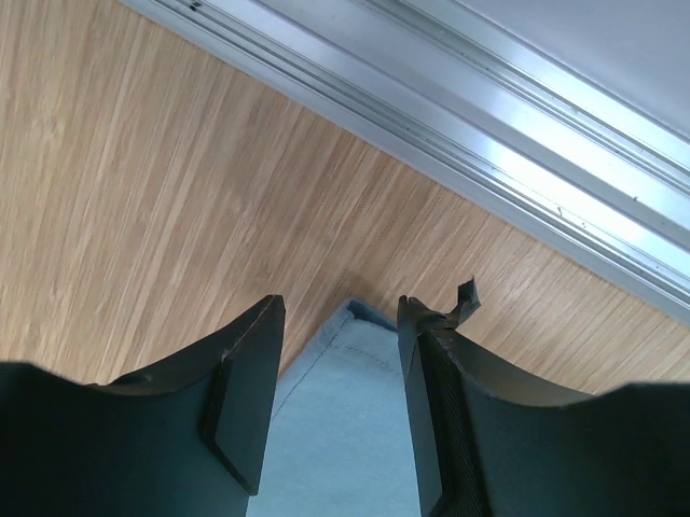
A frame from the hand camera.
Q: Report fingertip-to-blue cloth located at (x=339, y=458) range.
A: The Euclidean distance from the gripper fingertips to the blue cloth is 9.9 cm.
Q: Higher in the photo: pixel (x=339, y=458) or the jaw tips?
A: The jaw tips are higher in the photo.
